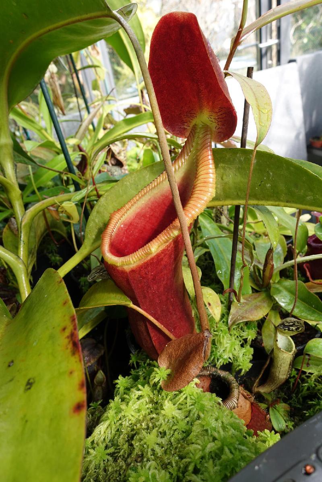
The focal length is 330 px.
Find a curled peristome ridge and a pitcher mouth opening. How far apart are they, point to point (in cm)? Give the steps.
Curled peristome ridge: pixel (189, 209), depth ~ 24.0 cm
Pitcher mouth opening: pixel (159, 205), depth ~ 28.9 cm
Gap in the image plane ~ 2.4 cm
Depth gap = 28.9 - 24.0 = 4.9 cm
Straight-line distance = sqrt(gap in the image plane**2 + depth gap**2) = sqrt(2.4**2 + 4.9**2) = 5.5 cm
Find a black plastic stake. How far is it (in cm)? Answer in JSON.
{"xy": [237, 207], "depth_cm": 30.8}
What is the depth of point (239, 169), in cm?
27.8
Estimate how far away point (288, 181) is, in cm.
24.8
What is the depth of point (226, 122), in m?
0.25
